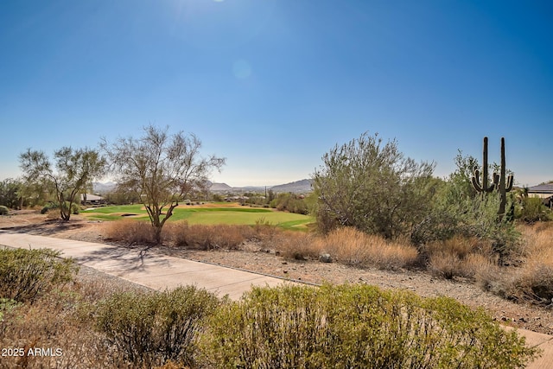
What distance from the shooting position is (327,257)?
11.2 meters

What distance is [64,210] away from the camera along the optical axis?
88.4 feet

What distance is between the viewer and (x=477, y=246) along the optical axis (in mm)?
12320

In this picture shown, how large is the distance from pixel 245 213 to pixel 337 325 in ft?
89.0

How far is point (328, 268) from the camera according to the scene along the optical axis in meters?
10.1

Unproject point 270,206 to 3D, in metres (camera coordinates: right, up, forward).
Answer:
(-0.66, -2.63, 39.25)

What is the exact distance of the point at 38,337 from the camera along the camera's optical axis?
153 inches

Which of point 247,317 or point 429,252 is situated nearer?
point 247,317

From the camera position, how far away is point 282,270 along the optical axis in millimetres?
9914

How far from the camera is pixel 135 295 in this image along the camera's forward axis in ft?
14.8

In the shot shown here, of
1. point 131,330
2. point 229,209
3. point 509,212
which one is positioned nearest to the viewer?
point 131,330

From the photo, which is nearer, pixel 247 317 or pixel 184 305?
pixel 247 317

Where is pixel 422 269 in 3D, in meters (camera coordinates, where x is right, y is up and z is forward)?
(4.62, -2.69, 10.62)

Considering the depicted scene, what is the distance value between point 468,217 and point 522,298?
711 centimetres

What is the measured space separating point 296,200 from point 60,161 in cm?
2090

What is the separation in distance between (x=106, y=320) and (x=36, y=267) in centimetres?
324

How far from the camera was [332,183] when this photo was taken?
15352 mm

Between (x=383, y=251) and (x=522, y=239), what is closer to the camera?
(x=383, y=251)

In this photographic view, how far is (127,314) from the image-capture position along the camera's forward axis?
3.71 m

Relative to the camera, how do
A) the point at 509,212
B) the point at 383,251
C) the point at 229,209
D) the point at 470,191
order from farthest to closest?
1. the point at 229,209
2. the point at 470,191
3. the point at 509,212
4. the point at 383,251

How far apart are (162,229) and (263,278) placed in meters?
9.64

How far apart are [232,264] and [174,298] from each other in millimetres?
6539

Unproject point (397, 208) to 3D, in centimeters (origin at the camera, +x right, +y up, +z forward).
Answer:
(498, -99, 1372)
